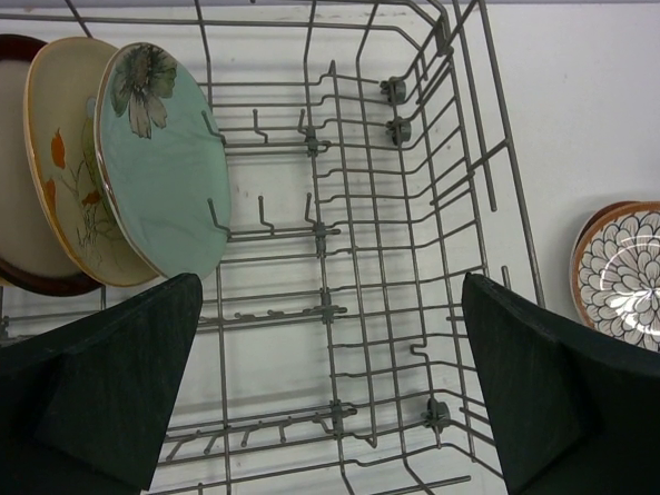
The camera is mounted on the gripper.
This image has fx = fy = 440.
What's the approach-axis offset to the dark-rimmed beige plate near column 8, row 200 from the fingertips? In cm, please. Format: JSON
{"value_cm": 12.1}

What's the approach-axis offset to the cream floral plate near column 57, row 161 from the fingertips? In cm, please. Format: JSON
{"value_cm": 14.4}

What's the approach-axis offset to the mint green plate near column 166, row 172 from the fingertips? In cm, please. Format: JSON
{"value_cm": 18.4}

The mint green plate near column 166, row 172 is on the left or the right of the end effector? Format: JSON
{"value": "left"}

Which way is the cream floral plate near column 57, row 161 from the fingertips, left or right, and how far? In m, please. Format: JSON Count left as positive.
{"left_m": 0.193}

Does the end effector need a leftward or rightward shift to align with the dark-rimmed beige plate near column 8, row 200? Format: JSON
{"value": "left"}

